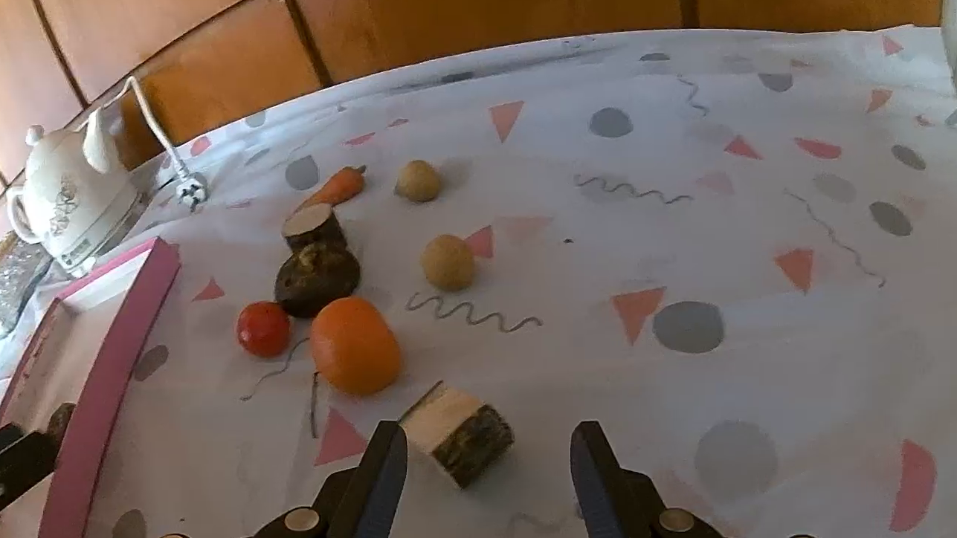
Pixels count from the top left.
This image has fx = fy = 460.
If the image were rotated 90 degrees counterclockwise, would the tomato near (262, 329) be below or above the cut wood-like block near (459, 436)?
=> below
Which direction should a lid resting on the tomato near (262, 329) be shifted in the image to cover the cut wood-like block near (459, 436) instead, left or right?
=> right
If the tomato near (262, 329) were perfectly sharp in this shot, would any blur on the cut wood-like block near (459, 436) come from it being in front of the focus or behind the focus?
=> in front of the focus
